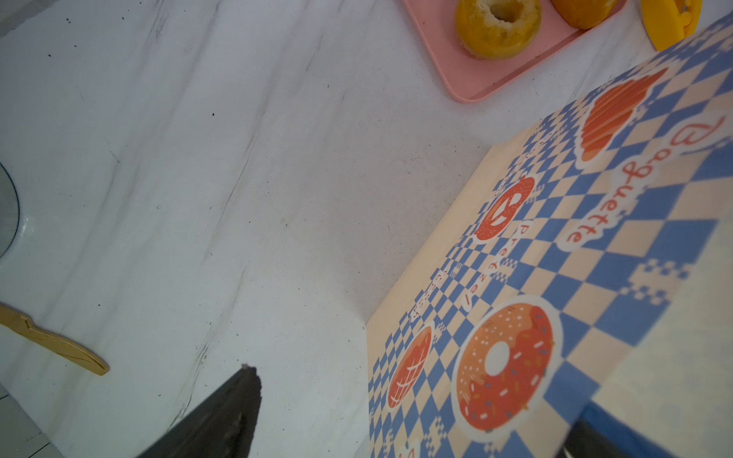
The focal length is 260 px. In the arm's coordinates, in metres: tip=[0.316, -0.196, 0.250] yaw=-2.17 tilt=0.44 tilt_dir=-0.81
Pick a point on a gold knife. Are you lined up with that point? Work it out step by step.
Gold knife: pixel (82, 358)
Spot straight below the gripper: (359, 264)
Error right in the image ≈ -0.328 m
Error up in the image ≈ -0.096 m
Image right, in the arm's axes = (cos(yaw), sin(yaw)) = (cos(-2.17), sin(-2.17)) = (-0.564, -0.826)
Image up, in the arm's axes = (-sin(yaw), cos(yaw)) = (0.826, -0.564)
Move = error right · image right + error up · image up = -0.328 · (-0.564, -0.826) + (-0.096) · (0.826, -0.564) = (0.106, 0.325) m
Target = tip + move = (0.316, -0.196) + (0.106, 0.325) = (0.422, 0.129) m
Distance to move = √(0.106² + 0.325²) = 0.342 m
Lined up (within 0.02 m)? 0.342 ≥ 0.02, so no
